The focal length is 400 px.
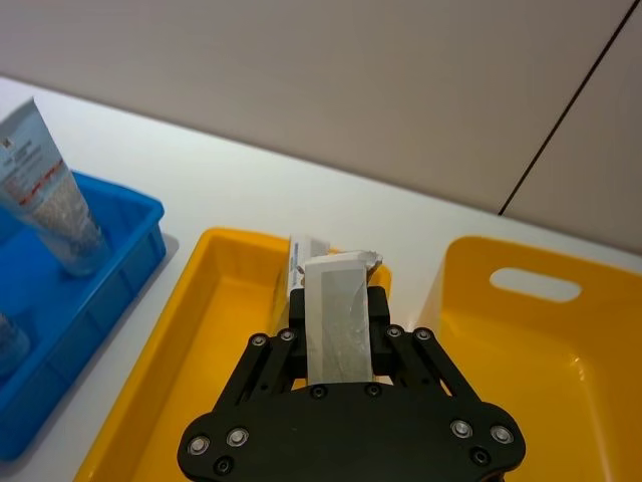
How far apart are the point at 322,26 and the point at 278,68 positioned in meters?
0.08

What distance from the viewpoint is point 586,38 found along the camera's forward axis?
35.0 centimetres

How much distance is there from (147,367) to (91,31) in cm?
44.3

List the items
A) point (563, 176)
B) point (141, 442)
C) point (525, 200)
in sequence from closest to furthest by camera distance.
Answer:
1. point (141, 442)
2. point (563, 176)
3. point (525, 200)

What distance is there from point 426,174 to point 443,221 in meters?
0.07

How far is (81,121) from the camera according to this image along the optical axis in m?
0.55

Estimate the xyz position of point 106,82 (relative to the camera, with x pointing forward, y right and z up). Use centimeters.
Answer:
(55.1, -30.5, 22.3)

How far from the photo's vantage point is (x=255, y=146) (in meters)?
0.56

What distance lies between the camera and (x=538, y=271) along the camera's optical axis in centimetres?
35.2

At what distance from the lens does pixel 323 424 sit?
0.364ft

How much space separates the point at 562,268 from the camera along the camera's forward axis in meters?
0.34

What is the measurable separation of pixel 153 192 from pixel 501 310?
0.42 metres

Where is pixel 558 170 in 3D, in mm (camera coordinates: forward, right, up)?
(459, 276, 83)

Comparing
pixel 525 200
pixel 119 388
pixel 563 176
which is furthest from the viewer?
pixel 525 200

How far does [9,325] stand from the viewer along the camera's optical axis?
31.2 centimetres

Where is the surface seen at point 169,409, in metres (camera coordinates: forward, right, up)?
(0.332, -0.131, -0.143)

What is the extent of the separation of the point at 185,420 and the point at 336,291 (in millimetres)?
247

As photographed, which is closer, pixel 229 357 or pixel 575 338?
pixel 229 357

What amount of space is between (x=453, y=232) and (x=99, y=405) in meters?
0.42

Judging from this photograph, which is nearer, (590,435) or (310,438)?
(310,438)

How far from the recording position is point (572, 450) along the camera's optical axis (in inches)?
13.63

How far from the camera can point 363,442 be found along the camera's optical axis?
10.5cm

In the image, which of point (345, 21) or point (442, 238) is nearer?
point (345, 21)
